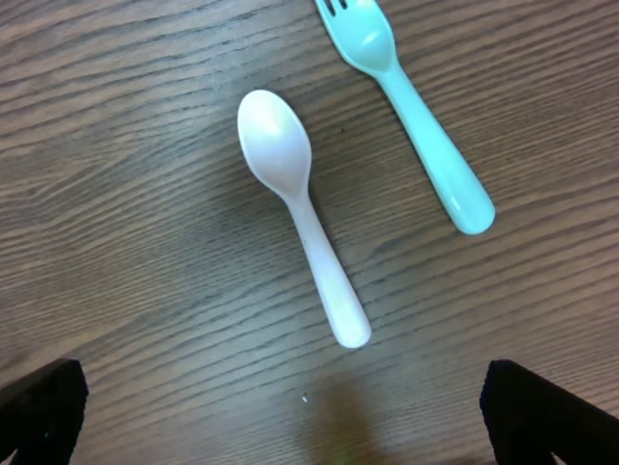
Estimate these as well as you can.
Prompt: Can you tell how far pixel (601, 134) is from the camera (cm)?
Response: 23.2 centimetres

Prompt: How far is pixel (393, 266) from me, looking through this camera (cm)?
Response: 24.8 centimetres

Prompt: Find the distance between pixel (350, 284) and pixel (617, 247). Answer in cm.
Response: 15.8 centimetres

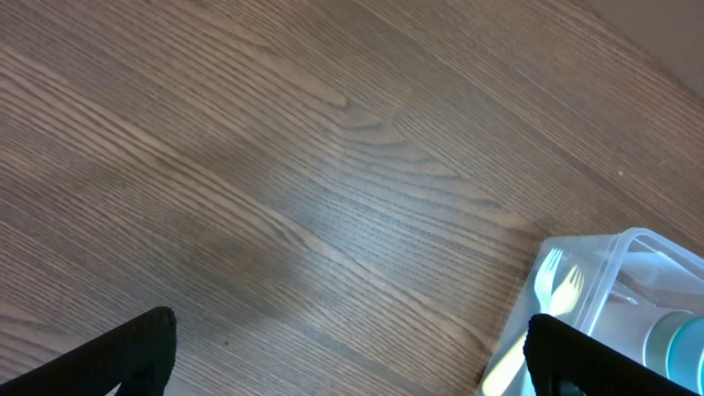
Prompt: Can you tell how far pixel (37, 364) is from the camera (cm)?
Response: 26.6 centimetres

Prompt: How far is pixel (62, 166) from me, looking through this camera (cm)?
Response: 27.7 centimetres

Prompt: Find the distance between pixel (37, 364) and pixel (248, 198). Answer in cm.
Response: 19.7 centimetres

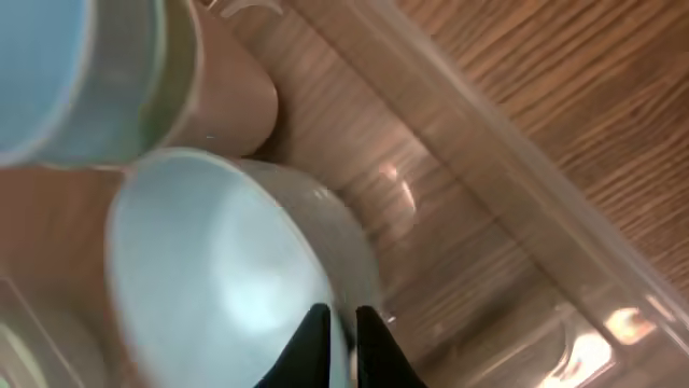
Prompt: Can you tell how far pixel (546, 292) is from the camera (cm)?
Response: 17.6 centimetres

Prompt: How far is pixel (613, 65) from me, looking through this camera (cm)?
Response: 16.4 centimetres

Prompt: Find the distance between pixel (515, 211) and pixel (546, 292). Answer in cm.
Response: 4.4 centimetres

